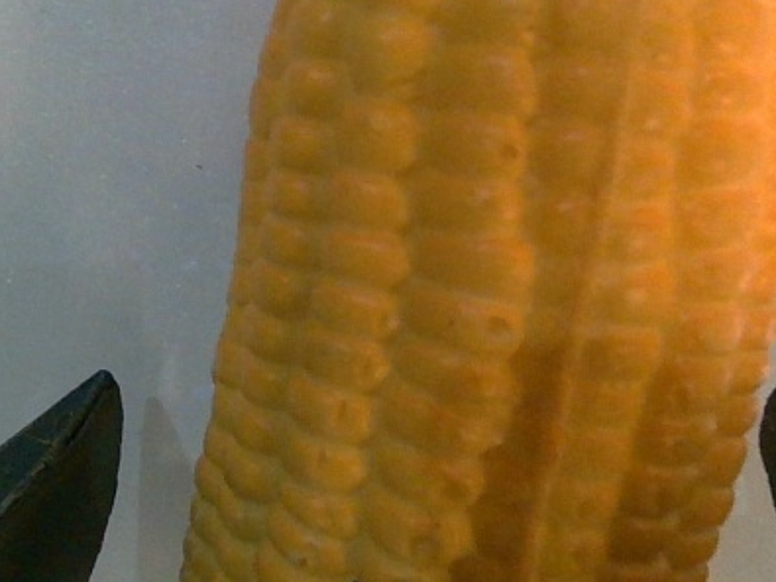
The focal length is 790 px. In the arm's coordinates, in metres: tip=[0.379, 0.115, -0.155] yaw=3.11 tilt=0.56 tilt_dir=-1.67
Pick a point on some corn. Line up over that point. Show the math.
Corn: pixel (533, 264)
Where the gripper would land: (437, 408)
Gap right in the picture ≈ 0.002 m
Gap up in the picture ≈ 0.019 m
Picture right, in the arm's axes = (cos(yaw), sin(yaw)) = (cos(3.11), sin(3.11)) = (-1.000, 0.032)
Picture up, in the arm's axes = (-sin(yaw), cos(yaw)) = (-0.032, -1.000)
Move = gap right * picture right + gap up * picture up = 0.002 * (-1.000, 0.032) + 0.019 * (-0.032, -1.000) = (-0.003, -0.019) m
Target = tip + move = (0.379, 0.115) + (-0.003, -0.019) = (0.376, 0.096) m
Distance to move = sqrt((-0.003)^2 + (-0.019)^2) = 0.019 m
Lined up before the move (within 0.02 m)? 0.019 < 0.02, so yes
